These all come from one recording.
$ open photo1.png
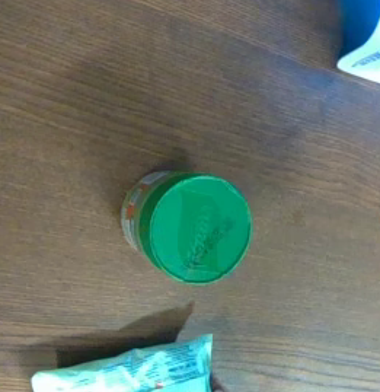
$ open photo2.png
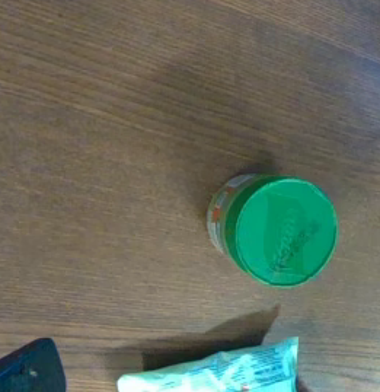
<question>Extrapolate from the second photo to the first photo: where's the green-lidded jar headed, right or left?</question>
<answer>left</answer>
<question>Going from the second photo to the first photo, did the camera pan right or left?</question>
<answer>right</answer>
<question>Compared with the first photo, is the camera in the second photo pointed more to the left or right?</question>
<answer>left</answer>
